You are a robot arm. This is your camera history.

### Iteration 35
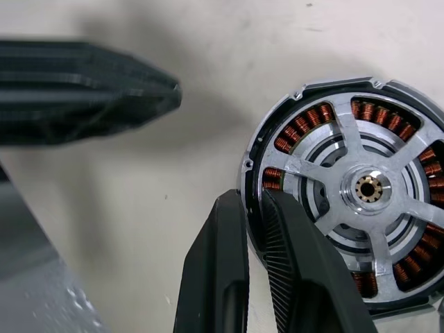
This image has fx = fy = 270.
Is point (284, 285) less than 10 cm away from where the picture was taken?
yes

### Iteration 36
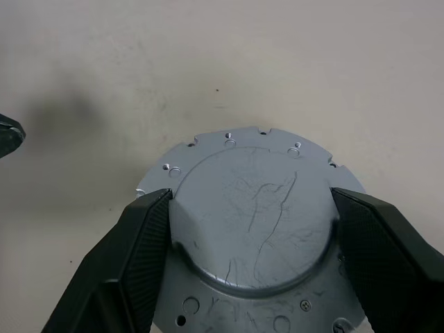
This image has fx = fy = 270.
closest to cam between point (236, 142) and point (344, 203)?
point (344, 203)

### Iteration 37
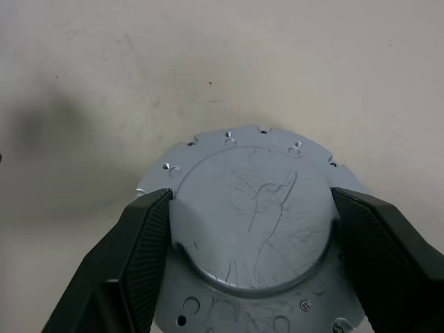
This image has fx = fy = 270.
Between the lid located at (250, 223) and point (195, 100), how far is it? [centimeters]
8.5
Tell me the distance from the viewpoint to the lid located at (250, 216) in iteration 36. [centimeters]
8.8
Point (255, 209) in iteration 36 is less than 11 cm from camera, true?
yes

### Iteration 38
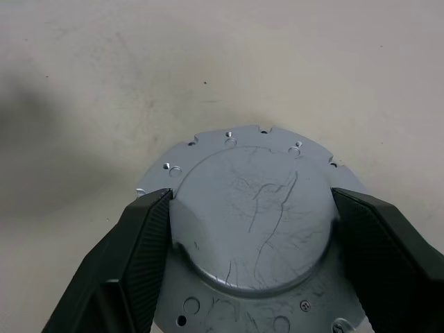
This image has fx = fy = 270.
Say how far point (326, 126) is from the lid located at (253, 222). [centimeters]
7.9
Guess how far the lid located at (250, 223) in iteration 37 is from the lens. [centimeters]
8.7
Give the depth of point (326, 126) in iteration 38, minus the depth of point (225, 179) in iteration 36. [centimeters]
4.3
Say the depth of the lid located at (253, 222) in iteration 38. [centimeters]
8.6
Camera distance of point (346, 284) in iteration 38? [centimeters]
8.0
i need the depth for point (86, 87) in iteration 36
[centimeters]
16.1
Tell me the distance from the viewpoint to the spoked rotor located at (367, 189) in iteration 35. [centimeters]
9.2
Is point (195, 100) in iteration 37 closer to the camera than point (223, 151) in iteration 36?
no
